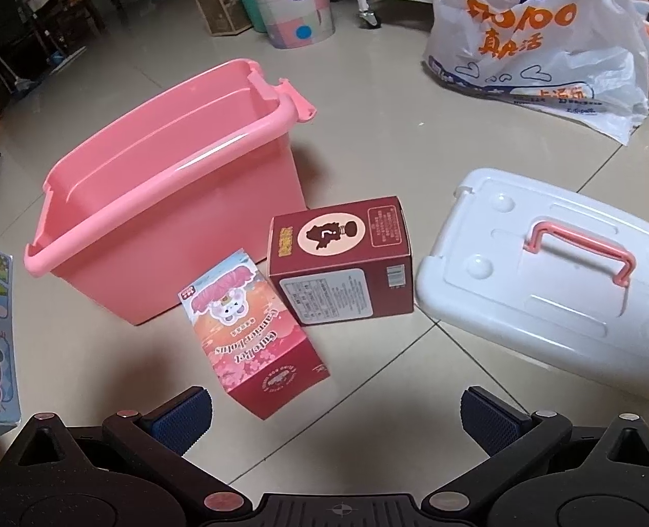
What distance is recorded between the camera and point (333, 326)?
1.120 feet

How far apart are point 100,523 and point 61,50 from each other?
3.677 meters

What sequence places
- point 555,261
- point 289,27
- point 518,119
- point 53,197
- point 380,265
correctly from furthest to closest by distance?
1. point 289,27
2. point 518,119
3. point 53,197
4. point 555,261
5. point 380,265

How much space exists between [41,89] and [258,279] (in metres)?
2.623

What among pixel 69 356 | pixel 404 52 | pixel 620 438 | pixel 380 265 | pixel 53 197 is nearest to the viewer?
pixel 620 438

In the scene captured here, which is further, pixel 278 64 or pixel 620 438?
pixel 278 64

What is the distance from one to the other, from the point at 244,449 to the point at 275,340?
0.354 feet

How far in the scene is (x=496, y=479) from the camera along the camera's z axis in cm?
5.7

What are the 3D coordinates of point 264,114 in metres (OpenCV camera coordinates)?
(-0.065, -0.163, 0.392)

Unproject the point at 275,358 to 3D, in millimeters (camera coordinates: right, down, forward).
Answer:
(-34, 65, 258)

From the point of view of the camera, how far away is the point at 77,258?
286 millimetres

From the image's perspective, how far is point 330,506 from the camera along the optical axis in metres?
0.053

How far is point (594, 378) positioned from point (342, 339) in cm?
22.5

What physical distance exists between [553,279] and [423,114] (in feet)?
1.044

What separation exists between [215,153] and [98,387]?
29.1cm

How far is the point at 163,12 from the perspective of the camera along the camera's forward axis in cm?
191.1

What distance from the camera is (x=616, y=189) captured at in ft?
1.186

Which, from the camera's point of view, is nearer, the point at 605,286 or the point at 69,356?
the point at 605,286

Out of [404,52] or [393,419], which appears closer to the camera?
[393,419]

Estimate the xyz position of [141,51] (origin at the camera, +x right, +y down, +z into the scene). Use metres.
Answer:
(-0.752, -0.891, 1.271)

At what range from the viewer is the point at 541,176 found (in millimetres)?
397

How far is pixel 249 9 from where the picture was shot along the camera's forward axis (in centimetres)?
87.6

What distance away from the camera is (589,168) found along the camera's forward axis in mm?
390
